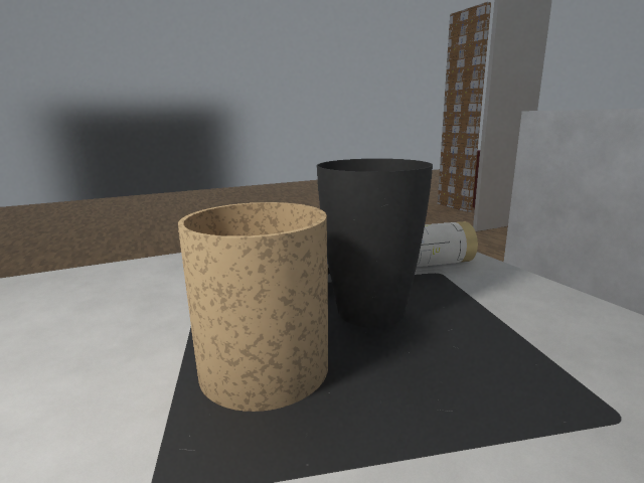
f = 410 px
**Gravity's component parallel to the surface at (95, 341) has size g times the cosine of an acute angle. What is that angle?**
90°

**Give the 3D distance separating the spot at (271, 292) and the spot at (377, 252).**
118 millimeters

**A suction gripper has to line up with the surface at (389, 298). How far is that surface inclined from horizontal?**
80°

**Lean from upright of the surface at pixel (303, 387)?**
1°

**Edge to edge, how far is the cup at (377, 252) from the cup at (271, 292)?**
30 millimeters

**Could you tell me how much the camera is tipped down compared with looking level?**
17°

